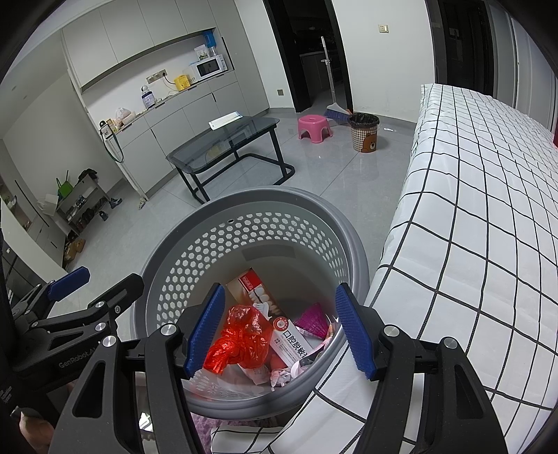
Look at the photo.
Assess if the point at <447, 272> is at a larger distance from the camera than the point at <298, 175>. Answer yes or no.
no
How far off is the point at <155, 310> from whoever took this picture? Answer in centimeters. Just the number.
23.1
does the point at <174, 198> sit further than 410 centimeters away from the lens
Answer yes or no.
no
